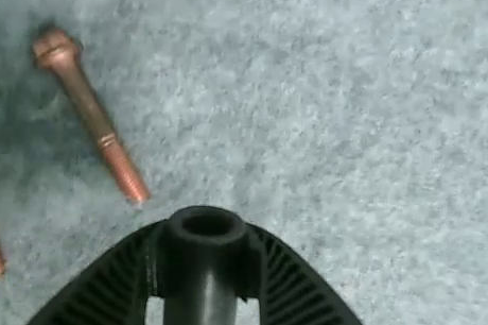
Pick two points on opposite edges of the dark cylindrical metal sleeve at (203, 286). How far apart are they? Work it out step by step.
True size ≈ 1.7 cm
Edges: (164, 286), (236, 286)
Size in pixels = 236 − 164 = 72 px
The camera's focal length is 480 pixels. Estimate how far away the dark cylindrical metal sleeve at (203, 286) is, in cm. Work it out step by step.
Distance = focal length × true size ÷ size in pixels = 480 × 1.7 ÷ 72 = 11.3 cm
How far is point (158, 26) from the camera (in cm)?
19.2
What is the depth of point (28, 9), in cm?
18.8
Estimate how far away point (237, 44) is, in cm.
19.5
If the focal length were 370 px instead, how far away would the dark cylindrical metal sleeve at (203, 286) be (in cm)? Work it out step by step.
Distance = focal length × true size ÷ size in pixels = 370 × 1.7 ÷ 72 = 8.7 cm
